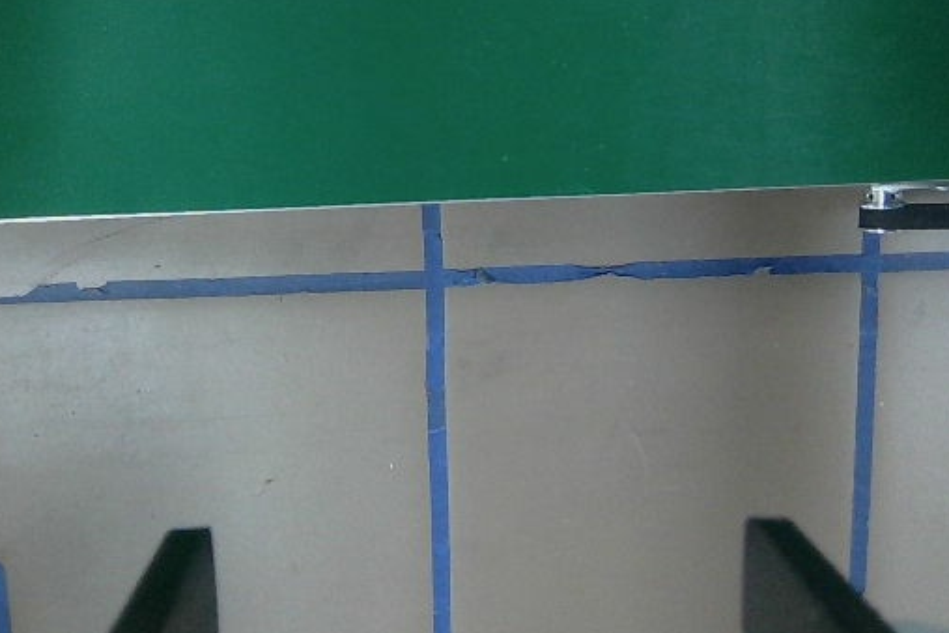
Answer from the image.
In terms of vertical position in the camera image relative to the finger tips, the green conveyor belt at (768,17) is further up.
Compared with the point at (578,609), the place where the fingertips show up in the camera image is higher.
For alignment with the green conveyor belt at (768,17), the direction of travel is right.
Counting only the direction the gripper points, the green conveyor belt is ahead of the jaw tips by 244 millimetres.
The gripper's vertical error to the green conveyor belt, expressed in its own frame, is 126 millimetres up.
